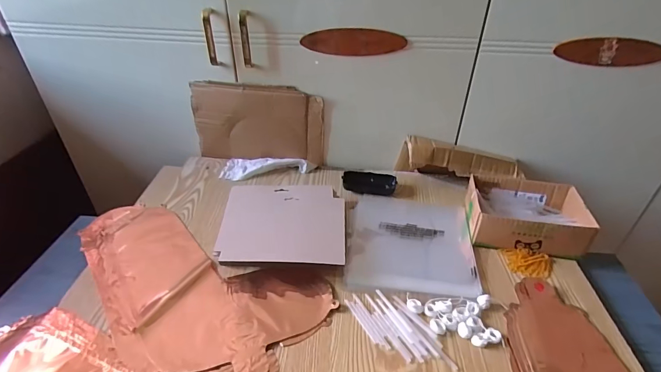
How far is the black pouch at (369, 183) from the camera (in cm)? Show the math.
Edge pixels: (342, 180), (396, 185)
Physical span: about 11.3 cm
Apparent span = sqrt((396 - 342)^2 + (185 - 180)^2) = 54 px
Focal length: about 370 px
Depth = focal length * physical span / apparent span = 370 * 11.3 / 54 = 77.4 cm
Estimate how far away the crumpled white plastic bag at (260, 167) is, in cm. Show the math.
Edge pixels: (221, 170), (316, 167)
Physical span: about 20.4 cm
Apparent span = sqrt((316 - 221)^2 + (170 - 167)^2) = 95 px
Depth = focal length * physical span / apparent span = 370 * 20.4 / 95 = 79.5 cm
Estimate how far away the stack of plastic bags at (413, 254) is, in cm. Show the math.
Edge pixels: (344, 271), (478, 271)
Physical span: about 23.3 cm
Apparent span = 478 - 344 = 134 px
Depth = focal length * physical span / apparent span = 370 * 23.3 / 134 = 64.3 cm
